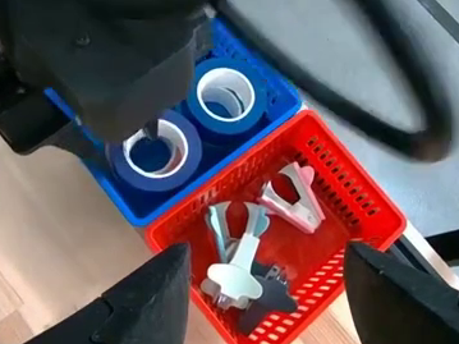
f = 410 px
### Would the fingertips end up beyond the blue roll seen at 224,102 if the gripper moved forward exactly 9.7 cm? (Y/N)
N

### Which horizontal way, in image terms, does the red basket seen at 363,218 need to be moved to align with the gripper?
left

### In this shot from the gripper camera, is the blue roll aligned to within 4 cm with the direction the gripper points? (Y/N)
Y

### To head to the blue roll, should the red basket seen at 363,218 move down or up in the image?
up

